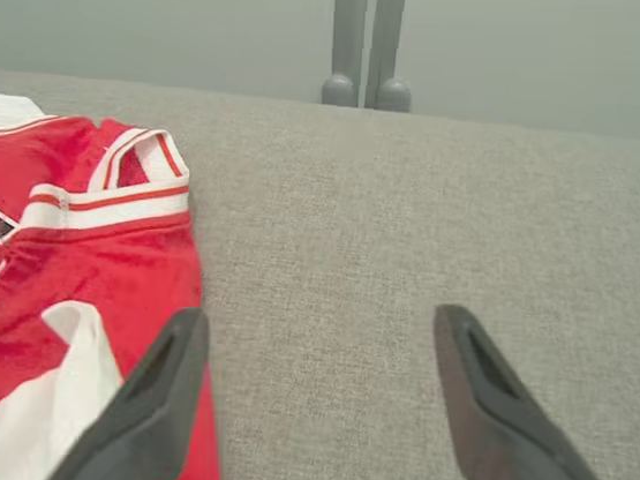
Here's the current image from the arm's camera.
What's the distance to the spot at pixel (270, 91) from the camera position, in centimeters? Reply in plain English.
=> In camera coordinates, the spot at pixel (270, 91) has a depth of 73.0 centimeters.
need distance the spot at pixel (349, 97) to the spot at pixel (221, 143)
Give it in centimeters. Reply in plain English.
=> The distance separating the spot at pixel (349, 97) and the spot at pixel (221, 143) is roughly 39.7 centimeters.
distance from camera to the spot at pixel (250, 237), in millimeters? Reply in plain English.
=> In camera coordinates, the spot at pixel (250, 237) has a depth of 282 millimeters.
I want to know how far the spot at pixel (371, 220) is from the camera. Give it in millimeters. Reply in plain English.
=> In camera coordinates, the spot at pixel (371, 220) has a depth of 297 millimeters.
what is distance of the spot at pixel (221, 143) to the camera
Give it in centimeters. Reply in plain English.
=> The estimated depth of the spot at pixel (221, 143) from the camera is 34.9 centimeters.
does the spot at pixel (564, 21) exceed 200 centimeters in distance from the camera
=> no
